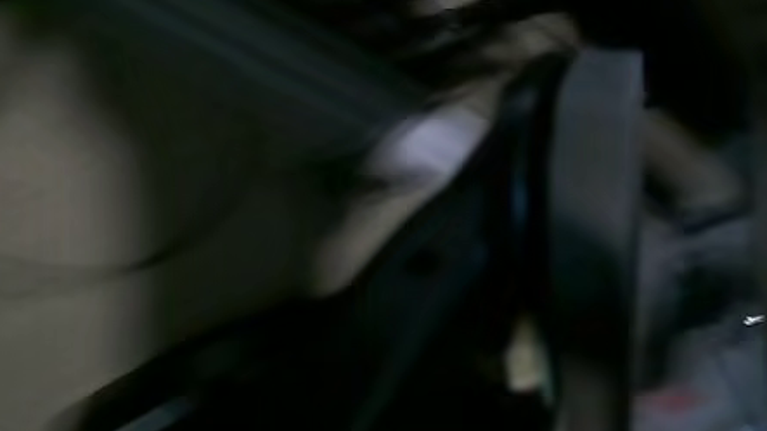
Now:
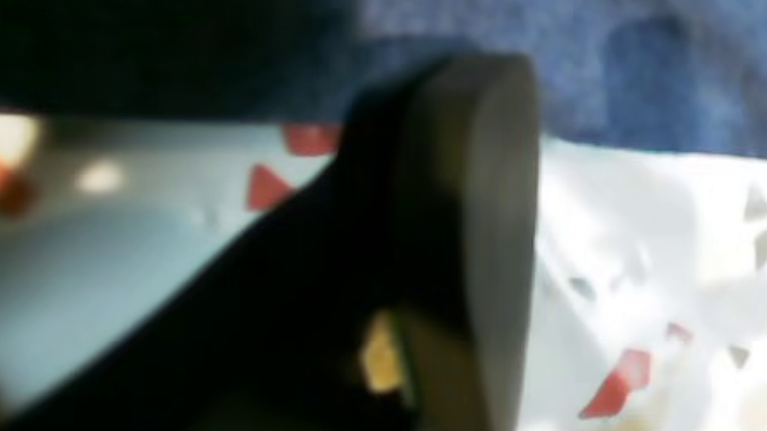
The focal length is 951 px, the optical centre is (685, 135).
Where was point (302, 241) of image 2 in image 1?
on the gripper
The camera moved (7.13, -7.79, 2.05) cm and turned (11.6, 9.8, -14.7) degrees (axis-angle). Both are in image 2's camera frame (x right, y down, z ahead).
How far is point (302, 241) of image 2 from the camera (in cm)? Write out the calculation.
Match in image 1: it moves with the camera, so can't triangulate
Estimated depth ≈ 7.9 cm
